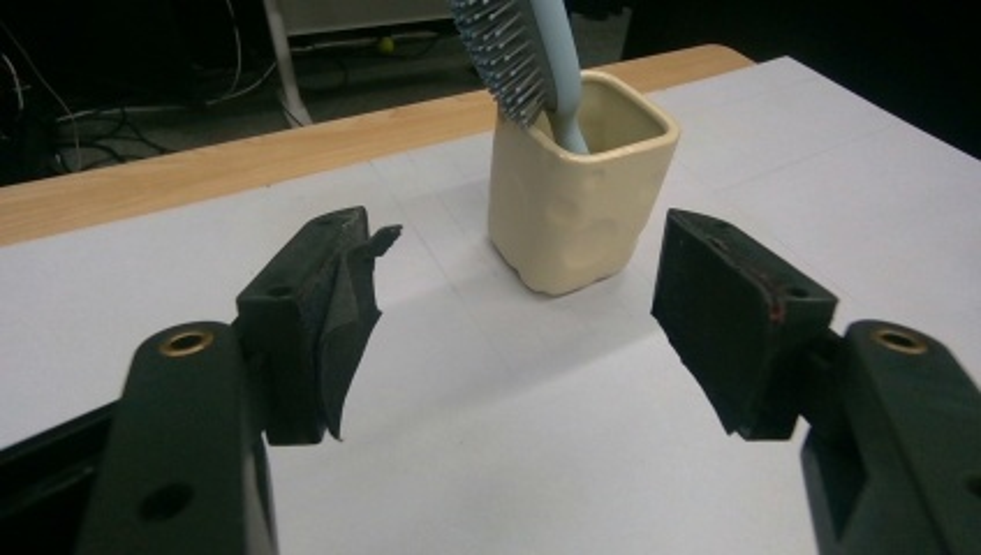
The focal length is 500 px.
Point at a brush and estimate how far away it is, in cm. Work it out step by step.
Pixel: (517, 33)
Edges: (487, 85), (577, 63)
Size in pixels = sqrt((577 - 487)^2 + (85 - 63)^2) = 93 px
Actual size ≈ 4.3 cm
Distance = focal length * actual size / size in pixels = 500 * 4.3 / 93 = 23.1 cm
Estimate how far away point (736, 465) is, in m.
0.26
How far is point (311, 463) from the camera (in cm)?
24.1
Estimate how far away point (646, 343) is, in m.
0.30
